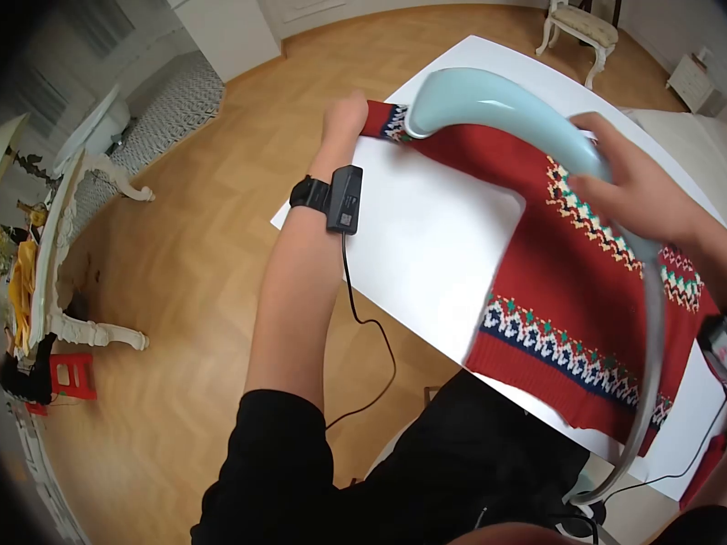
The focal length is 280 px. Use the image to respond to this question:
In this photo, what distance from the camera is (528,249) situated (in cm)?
29.1

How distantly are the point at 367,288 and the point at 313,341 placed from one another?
91 millimetres

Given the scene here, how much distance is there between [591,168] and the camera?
0.154 metres

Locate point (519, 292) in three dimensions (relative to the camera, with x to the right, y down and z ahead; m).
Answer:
(0.176, 0.023, 0.280)

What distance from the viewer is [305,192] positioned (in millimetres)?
303

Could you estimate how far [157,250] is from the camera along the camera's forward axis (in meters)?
1.598

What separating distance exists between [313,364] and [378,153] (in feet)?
0.947

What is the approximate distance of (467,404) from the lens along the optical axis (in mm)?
372

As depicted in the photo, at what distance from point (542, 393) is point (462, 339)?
0.387ft

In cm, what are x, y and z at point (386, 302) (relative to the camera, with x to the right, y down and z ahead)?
(2.6, 3.4, 31.7)

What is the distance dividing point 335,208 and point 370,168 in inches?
4.76

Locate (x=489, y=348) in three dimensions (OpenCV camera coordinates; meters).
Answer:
(0.132, 0.081, 0.266)

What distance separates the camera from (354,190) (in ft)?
0.926

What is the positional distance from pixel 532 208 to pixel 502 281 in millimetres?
106

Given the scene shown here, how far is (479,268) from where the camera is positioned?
30.3 cm

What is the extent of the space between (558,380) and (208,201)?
1784mm

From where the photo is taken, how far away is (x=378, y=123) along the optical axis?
371 millimetres

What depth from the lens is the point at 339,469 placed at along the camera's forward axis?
3.043ft
